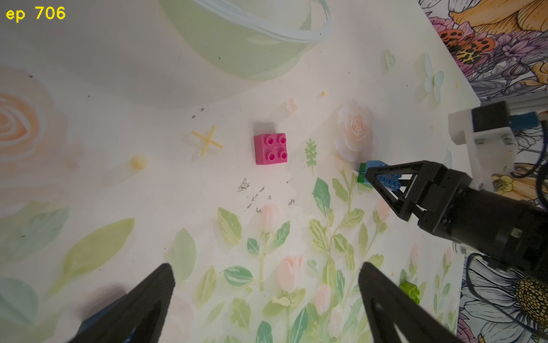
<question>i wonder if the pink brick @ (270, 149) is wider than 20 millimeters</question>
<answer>yes</answer>
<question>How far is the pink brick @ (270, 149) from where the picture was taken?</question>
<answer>around 210 millimeters</answer>
